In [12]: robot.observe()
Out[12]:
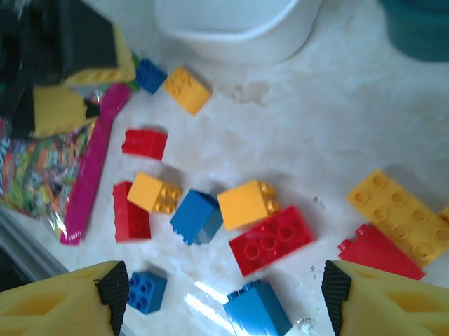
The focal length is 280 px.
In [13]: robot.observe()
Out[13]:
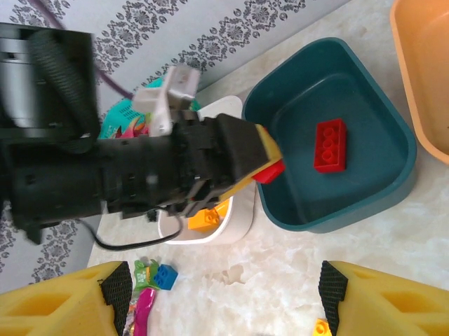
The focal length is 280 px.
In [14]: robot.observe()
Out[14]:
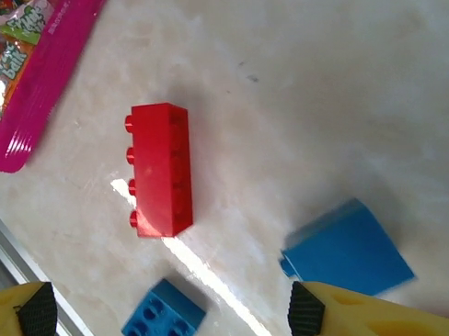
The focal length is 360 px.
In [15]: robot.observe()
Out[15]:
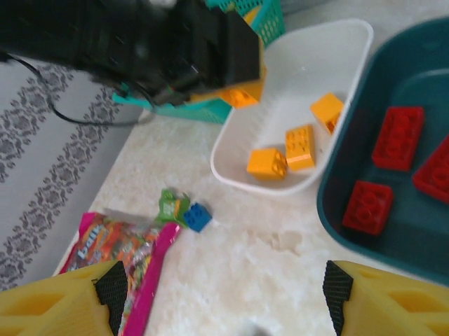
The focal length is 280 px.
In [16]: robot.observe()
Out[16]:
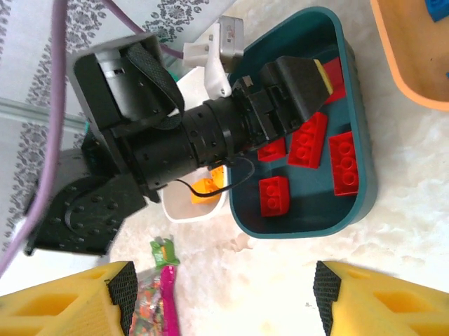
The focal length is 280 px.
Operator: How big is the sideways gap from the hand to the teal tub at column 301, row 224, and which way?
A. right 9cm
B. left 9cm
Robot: A.
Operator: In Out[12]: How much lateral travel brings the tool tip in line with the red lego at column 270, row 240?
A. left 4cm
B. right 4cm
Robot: B.
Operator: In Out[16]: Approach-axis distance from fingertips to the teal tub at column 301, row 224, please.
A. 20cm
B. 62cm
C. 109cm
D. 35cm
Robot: A.
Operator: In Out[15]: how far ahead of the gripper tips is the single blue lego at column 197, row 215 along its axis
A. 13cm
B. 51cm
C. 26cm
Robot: C.
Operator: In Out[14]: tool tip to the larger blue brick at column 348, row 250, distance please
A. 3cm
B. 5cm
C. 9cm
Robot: C.
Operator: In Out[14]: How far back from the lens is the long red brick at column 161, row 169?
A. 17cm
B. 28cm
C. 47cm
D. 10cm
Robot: A.
